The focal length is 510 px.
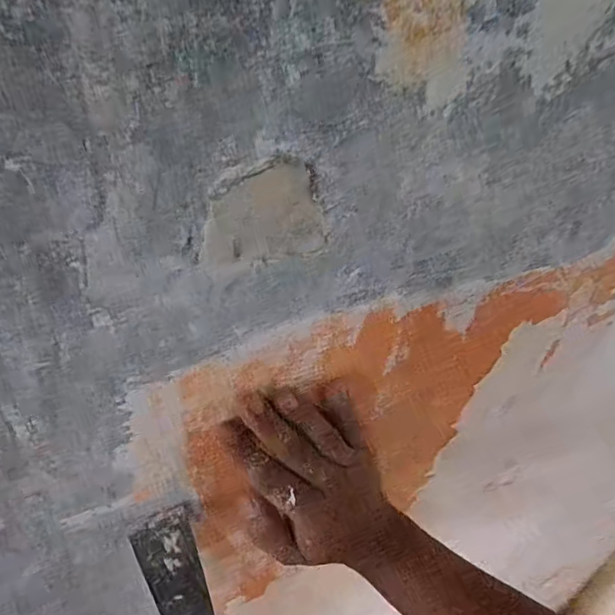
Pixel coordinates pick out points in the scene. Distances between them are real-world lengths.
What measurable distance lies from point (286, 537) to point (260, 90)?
254mm

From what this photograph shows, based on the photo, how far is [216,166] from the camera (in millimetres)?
209

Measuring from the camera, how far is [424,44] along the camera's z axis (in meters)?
0.228

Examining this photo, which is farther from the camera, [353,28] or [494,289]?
[494,289]

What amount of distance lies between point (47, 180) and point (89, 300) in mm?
50

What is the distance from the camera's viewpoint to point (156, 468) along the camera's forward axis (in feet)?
0.932

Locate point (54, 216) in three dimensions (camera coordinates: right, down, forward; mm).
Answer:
(-92, -32, 190)

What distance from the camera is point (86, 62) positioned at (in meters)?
0.172

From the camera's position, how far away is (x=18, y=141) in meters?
0.172

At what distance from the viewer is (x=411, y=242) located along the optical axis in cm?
28.5

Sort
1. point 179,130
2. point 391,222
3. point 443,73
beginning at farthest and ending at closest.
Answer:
point 391,222, point 443,73, point 179,130

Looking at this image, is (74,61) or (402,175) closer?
(74,61)

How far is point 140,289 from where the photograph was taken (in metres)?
0.221

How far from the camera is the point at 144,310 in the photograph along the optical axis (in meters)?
0.227

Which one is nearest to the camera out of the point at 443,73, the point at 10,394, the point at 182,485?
the point at 10,394

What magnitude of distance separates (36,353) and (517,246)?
28.2 cm

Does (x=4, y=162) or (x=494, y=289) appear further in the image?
(x=494, y=289)

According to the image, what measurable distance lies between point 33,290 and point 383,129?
0.528ft

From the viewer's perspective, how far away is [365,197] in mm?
254

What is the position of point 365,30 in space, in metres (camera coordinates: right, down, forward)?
(0.021, -0.102, 0.212)

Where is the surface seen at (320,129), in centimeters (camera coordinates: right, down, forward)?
(0.5, -7.1, 22.4)

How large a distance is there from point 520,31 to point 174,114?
0.158 m

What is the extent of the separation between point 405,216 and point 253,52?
11.3 centimetres
